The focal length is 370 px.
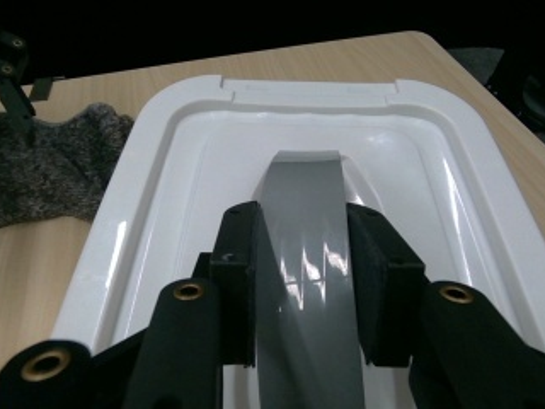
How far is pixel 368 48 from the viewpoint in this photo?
0.500 m

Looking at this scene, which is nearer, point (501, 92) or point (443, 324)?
point (443, 324)

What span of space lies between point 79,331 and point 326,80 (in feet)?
1.372

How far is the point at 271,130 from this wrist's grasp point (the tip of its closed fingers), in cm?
7.9

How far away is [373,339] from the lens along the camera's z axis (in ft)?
0.253

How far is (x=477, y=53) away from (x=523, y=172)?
162.8 cm

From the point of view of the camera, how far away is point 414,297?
0.073 m

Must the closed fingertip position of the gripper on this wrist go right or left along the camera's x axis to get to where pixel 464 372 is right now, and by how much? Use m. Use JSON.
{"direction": "right", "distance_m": 0.021}

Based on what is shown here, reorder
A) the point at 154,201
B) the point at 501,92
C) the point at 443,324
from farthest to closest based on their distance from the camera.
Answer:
the point at 501,92, the point at 154,201, the point at 443,324

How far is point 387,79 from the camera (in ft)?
1.494

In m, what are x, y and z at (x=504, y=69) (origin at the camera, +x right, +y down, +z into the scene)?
(0.849, -0.495, 1.363)

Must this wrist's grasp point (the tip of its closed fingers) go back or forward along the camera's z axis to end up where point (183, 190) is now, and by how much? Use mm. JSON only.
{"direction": "forward", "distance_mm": 45}

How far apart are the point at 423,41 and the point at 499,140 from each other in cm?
20.5

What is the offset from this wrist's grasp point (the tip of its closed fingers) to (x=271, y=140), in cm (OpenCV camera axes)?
(-0.7, -3.7, 6.2)

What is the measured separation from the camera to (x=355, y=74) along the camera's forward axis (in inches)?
18.16

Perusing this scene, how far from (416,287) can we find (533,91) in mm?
1724

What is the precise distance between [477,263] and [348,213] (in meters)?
0.075

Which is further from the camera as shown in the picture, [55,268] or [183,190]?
[55,268]

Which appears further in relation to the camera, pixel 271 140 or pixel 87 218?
pixel 87 218

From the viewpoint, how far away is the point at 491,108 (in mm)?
423

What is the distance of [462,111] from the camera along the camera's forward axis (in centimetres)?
18.8

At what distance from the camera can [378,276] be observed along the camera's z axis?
0.075 metres

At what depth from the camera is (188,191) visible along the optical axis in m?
0.155

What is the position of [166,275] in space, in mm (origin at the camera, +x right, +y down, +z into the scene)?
(-34, 23, 117)

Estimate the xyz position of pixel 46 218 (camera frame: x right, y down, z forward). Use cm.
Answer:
(-19.8, 1.3, 31.9)

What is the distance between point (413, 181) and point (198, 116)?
0.109 m

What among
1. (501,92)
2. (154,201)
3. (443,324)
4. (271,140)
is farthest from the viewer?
(501,92)
